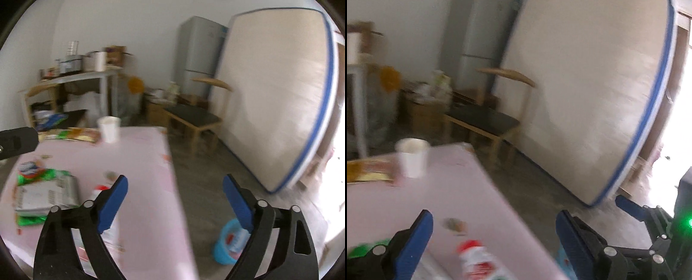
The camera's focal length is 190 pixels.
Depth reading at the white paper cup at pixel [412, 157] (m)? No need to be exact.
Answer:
0.4
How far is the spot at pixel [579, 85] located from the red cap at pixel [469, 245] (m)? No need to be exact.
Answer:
1.3
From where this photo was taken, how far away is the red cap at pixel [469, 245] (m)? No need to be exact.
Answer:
0.3
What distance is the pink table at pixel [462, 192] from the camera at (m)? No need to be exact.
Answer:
0.4
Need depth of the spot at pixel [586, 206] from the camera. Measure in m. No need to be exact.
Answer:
1.3
